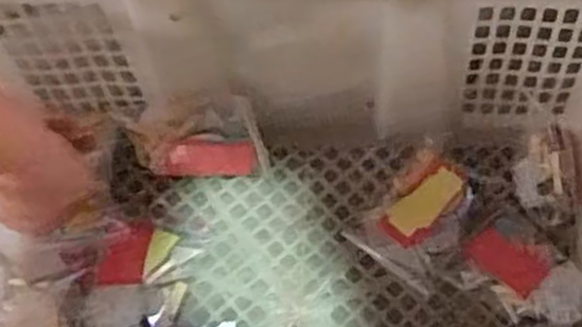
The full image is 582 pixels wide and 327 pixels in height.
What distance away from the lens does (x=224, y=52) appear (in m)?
0.573

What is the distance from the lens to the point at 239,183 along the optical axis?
63.3cm

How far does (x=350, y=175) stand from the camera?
0.634m

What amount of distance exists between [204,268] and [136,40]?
170 mm

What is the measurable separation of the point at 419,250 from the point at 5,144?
282 millimetres

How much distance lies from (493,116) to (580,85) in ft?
0.238

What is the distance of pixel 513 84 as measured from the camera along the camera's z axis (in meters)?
0.583

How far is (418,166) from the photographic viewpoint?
61.6 centimetres

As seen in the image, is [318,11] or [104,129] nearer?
[318,11]

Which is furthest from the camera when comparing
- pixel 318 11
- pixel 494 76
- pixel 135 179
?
pixel 135 179

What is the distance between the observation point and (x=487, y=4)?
0.510 metres

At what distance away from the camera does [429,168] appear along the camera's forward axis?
24.03 inches

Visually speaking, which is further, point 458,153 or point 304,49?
point 458,153

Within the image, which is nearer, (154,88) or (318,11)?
(318,11)

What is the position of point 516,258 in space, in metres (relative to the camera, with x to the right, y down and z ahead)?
(0.160, 0.068, 0.568)

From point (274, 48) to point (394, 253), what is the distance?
0.168 m

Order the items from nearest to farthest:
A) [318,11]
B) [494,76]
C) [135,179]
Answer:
1. [318,11]
2. [494,76]
3. [135,179]

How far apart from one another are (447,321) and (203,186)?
210mm

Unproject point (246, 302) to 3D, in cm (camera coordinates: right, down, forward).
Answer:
(-3.1, 10.0, 59.8)

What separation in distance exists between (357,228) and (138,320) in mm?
166

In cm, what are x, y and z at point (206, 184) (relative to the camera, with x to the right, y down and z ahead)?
(-6.3, 1.6, 63.3)

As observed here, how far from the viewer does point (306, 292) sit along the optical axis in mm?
596

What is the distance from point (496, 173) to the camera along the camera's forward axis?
2.007ft
